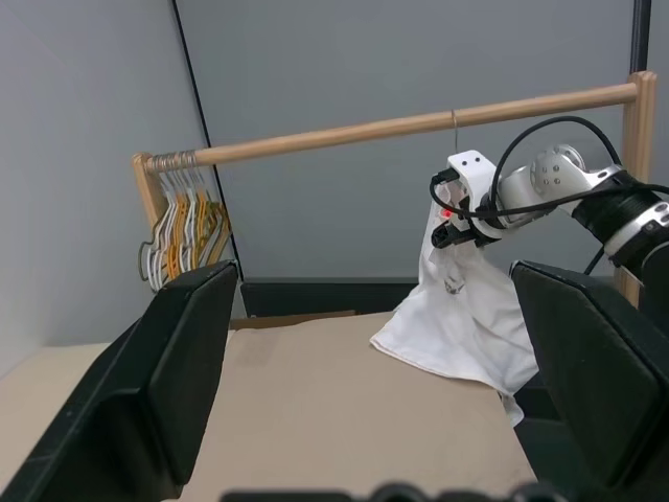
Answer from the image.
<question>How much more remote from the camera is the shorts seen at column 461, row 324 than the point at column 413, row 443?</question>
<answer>159 mm.</answer>
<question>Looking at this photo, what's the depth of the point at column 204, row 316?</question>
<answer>78 mm.</answer>
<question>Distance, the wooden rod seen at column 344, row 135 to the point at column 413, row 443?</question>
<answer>445 mm.</answer>
